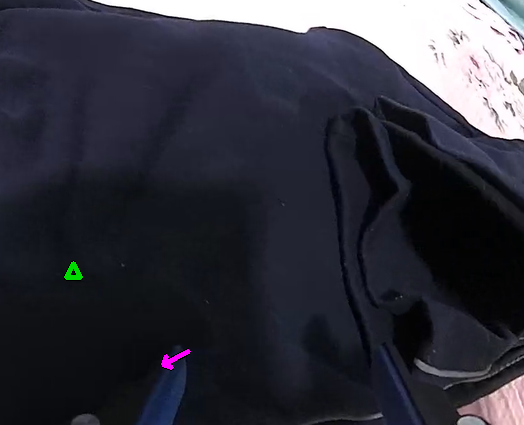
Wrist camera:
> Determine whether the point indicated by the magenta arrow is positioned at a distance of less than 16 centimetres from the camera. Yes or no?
yes
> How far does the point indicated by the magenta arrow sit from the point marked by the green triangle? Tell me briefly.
Approximately 4.4 centimetres.
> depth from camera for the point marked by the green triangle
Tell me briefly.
I'd say 11.5 centimetres.
